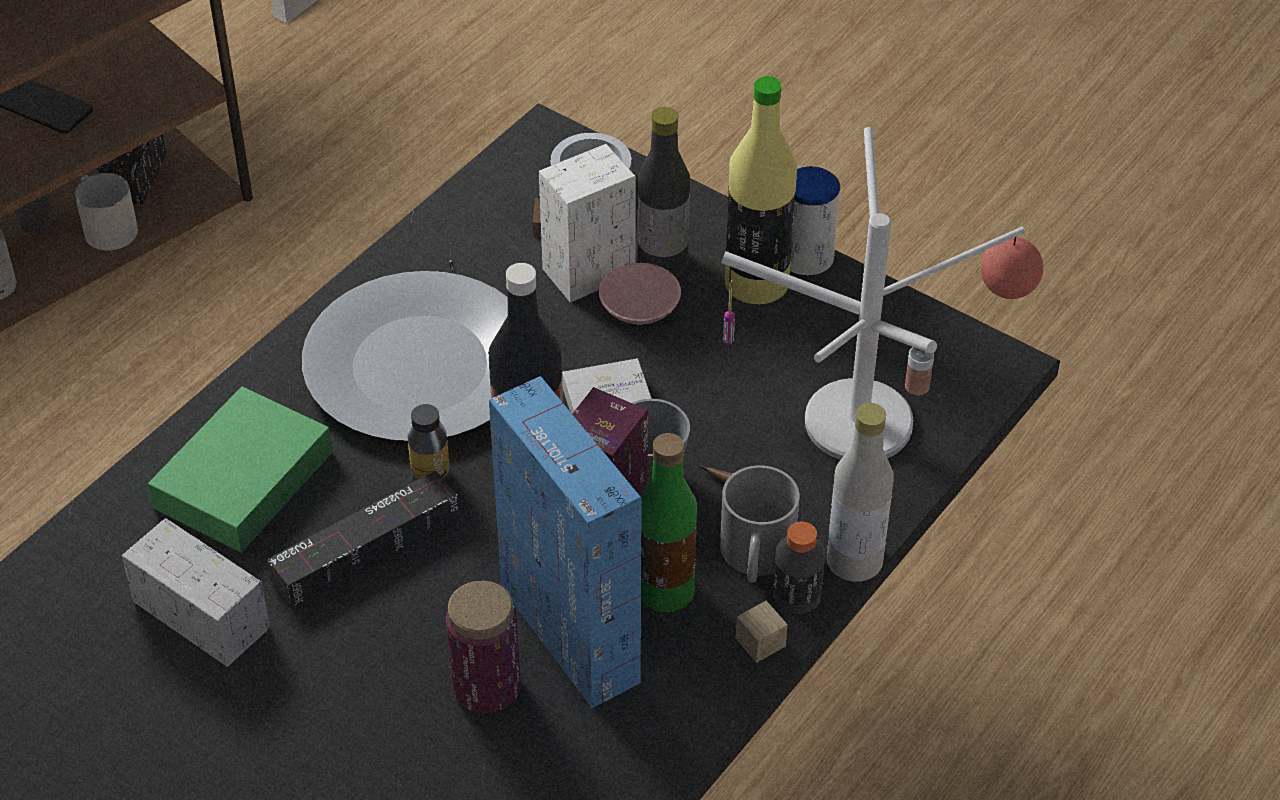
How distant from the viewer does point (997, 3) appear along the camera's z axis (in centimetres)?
431.1

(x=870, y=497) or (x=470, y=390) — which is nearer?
(x=870, y=497)

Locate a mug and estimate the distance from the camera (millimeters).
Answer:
[756, 518], 2529 millimeters

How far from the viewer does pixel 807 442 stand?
8.558 feet

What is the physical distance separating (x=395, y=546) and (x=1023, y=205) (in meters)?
1.77

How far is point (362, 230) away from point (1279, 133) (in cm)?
158.9

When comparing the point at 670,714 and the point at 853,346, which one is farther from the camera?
the point at 853,346

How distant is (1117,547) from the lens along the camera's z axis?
345.1 cm

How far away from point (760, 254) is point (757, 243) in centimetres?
1.8

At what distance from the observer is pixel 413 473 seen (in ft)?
8.37

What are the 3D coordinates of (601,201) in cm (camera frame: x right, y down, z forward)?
(-4.4, -22.5, 266.6)

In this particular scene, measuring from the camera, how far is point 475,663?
229.5 cm

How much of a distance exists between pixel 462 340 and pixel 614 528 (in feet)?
1.93

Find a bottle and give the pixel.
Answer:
(664, 198)

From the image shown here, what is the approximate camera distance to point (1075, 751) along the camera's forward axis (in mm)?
3210

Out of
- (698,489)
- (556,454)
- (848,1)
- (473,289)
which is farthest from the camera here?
(848,1)

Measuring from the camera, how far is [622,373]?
8.656 feet

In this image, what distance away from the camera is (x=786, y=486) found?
2472 millimetres

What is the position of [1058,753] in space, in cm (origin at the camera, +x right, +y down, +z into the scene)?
(57.2, 48.3, 320.8)
